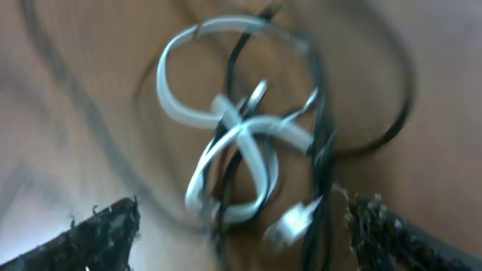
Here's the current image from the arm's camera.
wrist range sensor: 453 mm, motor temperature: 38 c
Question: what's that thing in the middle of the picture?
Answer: a tangle of white and black cables

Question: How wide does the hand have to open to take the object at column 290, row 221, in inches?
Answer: 0.8 inches.

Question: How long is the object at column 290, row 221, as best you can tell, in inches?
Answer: 2.1 inches.

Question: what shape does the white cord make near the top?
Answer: a curved, open loop

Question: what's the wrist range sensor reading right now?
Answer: the wrist range sensor reads 453 mm.

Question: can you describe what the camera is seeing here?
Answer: it's a blurry close-up of some white and dark cords tangled together on a brownish surface. there are shiny patches of light on the left, and dark gripper tips poke in at the bottom corners.

